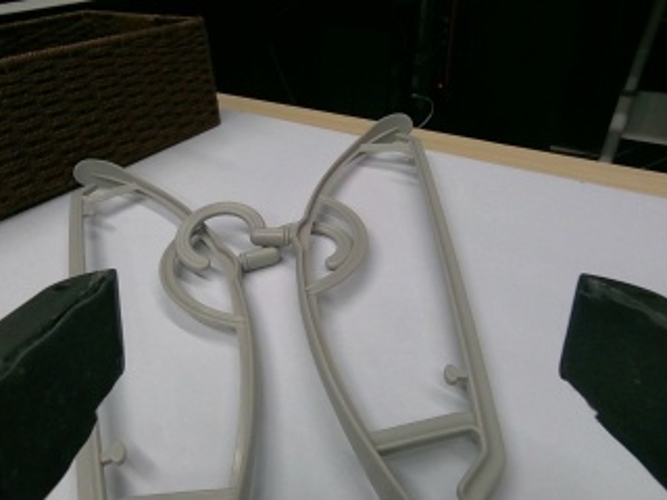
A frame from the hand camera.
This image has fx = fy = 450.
Q: What's the distance to point (488, 173) from the camera position?
A: 411 millimetres
Q: Which of these two is further from the camera: point (403, 213), point (261, 457)?
A: Point (403, 213)
Q: how far away is point (11, 263) from the camera in this shot
A: 329 millimetres
Q: Depth estimate for point (509, 101), please.
A: 1535 millimetres
Q: Verify: point (255, 126) has smaller depth from the camera than point (613, 138). True or false?
A: True
Q: What's the distance between point (11, 263) and point (403, 213)?
A: 307 millimetres
